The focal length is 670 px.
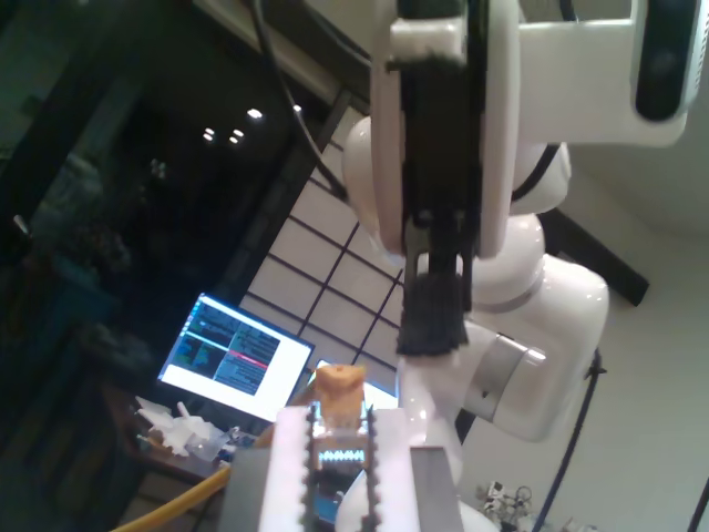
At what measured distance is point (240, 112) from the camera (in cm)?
278.4

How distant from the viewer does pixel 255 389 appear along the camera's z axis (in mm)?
2166

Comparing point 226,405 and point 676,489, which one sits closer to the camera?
point 226,405

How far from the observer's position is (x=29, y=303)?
2.48 metres

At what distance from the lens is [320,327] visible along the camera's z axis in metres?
2.62

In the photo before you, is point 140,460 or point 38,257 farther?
point 38,257

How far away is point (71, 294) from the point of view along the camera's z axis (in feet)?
8.31

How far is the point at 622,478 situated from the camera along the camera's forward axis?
9.264 feet

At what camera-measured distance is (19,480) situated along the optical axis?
1.99 m

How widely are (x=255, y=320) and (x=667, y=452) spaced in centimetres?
177.9

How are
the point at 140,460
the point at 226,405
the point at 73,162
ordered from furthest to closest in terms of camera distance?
1. the point at 73,162
2. the point at 226,405
3. the point at 140,460

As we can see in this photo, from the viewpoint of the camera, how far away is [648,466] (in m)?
2.78

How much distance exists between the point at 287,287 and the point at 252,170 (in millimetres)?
542

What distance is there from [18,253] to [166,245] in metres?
0.52

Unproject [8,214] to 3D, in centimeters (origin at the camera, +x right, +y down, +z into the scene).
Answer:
(-126.0, -20.5, 247.2)

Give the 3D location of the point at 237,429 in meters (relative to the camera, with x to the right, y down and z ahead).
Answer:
(-0.364, 0.488, 2.089)

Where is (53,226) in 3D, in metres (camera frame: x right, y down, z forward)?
(-1.122, -0.165, 2.532)

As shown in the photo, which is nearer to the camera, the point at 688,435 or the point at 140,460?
the point at 140,460

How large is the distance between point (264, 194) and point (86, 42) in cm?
86.3

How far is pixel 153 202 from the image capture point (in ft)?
8.77

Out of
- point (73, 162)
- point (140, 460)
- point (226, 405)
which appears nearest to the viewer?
point (140, 460)

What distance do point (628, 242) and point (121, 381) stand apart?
2.36 metres

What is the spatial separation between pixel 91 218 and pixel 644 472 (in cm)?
241.1
